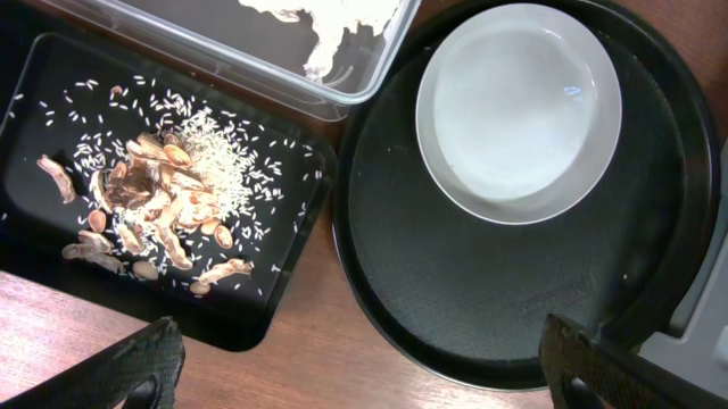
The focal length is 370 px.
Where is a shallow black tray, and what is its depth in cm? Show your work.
Location: (223, 318)
Endpoints: (105, 305), (186, 77)
Size in pixels = √((186 − 105)² + (305 − 77)²) = 242 px
Actual size ≈ 19.5 cm
Depth = focal length × actual size / size in pixels = 370 × 19.5 / 242 = 29.8 cm
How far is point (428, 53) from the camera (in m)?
0.323
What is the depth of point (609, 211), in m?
0.358
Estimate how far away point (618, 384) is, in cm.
6.8
